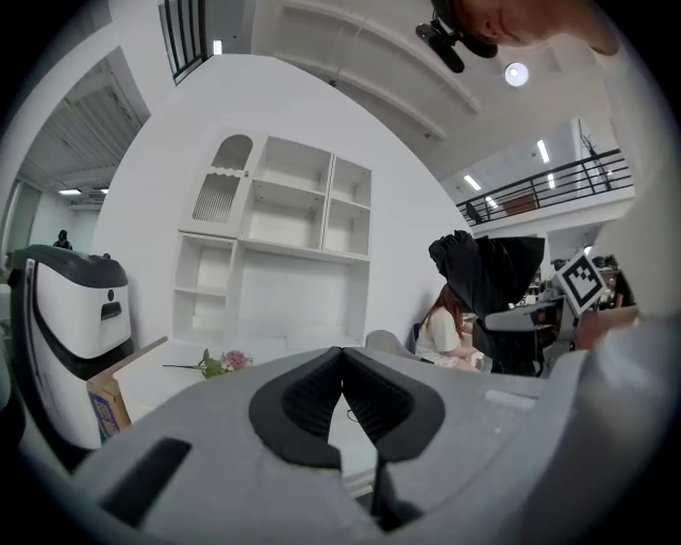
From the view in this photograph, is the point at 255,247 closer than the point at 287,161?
Yes

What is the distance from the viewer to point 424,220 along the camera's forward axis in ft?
5.075

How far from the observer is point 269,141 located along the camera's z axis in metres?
0.750

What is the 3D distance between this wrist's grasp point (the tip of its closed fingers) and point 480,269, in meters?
0.225

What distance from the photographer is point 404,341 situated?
1307 mm

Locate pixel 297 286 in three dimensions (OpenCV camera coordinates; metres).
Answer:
(-0.275, 0.106, 0.983)

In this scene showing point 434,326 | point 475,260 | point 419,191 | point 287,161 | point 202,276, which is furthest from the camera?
point 419,191

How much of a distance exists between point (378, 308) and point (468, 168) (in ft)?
18.133

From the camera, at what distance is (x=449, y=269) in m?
0.231

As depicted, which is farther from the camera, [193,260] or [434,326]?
[434,326]

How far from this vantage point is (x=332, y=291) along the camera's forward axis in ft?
3.510

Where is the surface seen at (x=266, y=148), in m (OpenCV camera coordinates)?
(-0.442, -0.722, 0.767)

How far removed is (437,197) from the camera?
1.726 meters

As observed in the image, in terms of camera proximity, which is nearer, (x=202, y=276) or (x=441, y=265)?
(x=441, y=265)

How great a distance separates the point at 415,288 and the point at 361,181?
1043mm

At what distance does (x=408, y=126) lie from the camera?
11.835ft

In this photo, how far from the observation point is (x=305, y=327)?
38.52 inches

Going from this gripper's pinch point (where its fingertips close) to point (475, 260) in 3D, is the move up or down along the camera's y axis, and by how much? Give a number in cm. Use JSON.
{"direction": "up", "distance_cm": 6.8}

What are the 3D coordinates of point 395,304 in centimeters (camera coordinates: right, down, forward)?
(45.3, 29.3, 129.1)

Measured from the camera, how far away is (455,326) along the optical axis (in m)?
1.102

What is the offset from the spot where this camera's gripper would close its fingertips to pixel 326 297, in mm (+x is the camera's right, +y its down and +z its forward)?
(-108, 129, 939)

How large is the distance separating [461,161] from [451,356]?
5613mm

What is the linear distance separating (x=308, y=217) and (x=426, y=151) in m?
5.539

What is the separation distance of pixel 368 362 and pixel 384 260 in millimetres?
1246

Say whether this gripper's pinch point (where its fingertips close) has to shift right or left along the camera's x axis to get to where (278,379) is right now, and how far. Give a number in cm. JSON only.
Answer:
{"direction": "left", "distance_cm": 3.8}

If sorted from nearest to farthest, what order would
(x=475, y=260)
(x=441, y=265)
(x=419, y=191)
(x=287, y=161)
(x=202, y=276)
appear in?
1. (x=475, y=260)
2. (x=441, y=265)
3. (x=202, y=276)
4. (x=287, y=161)
5. (x=419, y=191)

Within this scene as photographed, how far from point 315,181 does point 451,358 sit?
1.705m
